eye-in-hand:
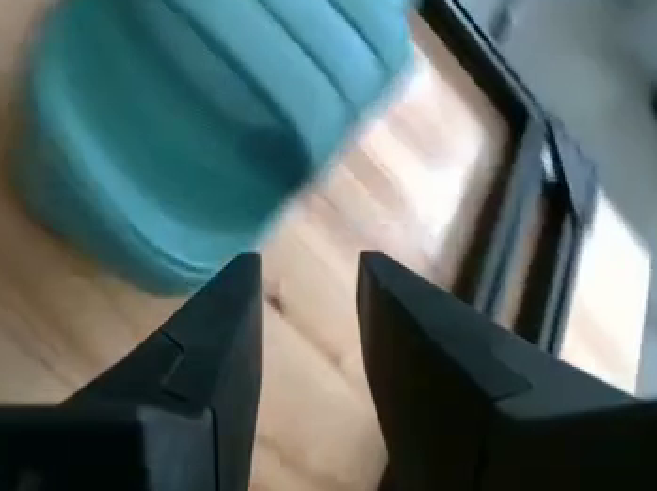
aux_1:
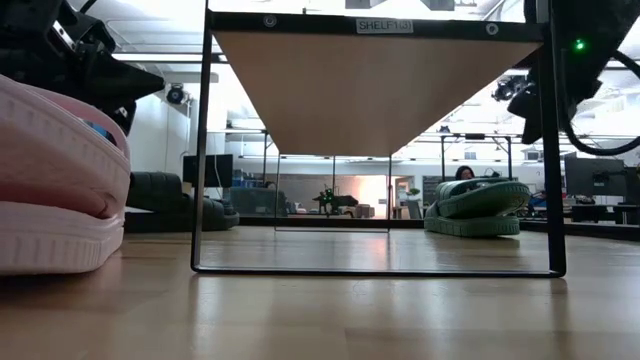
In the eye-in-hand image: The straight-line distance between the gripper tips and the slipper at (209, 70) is 9.2 centimeters.
